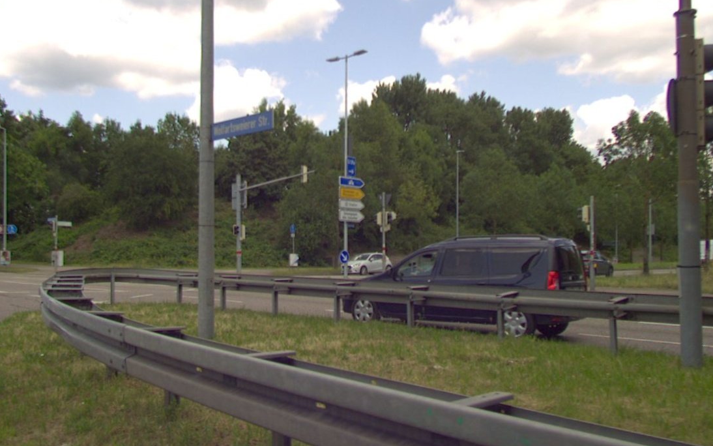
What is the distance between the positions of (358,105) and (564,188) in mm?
23305

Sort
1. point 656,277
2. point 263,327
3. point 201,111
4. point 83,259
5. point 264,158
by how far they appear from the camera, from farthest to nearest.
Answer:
point 264,158 > point 83,259 > point 656,277 > point 263,327 > point 201,111

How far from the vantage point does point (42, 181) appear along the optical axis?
47.8m

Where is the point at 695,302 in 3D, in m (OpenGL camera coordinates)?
(3.63, -0.84, -7.34)

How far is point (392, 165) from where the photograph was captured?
66363 millimetres

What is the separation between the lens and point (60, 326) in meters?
9.19

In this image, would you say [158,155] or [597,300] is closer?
[597,300]

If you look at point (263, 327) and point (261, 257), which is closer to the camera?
point (263, 327)

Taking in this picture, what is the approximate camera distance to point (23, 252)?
182 feet

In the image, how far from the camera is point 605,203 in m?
79.2

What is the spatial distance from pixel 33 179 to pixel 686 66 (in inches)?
1820

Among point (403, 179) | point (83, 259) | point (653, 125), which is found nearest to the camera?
point (653, 125)

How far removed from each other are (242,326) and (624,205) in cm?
7767

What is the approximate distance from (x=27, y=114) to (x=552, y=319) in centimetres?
7318

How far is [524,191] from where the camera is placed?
6189 centimetres

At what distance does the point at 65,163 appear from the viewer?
61782 millimetres

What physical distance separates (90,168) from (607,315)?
213 feet

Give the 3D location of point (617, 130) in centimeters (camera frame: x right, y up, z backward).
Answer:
(1263, 438, -3308)

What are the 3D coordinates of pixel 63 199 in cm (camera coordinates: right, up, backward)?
(-2710, 213, -5796)

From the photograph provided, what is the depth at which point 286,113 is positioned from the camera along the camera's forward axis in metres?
76.4

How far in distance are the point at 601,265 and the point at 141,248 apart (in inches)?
1785

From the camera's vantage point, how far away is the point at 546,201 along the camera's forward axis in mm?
69989

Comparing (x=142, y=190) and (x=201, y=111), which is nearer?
(x=201, y=111)
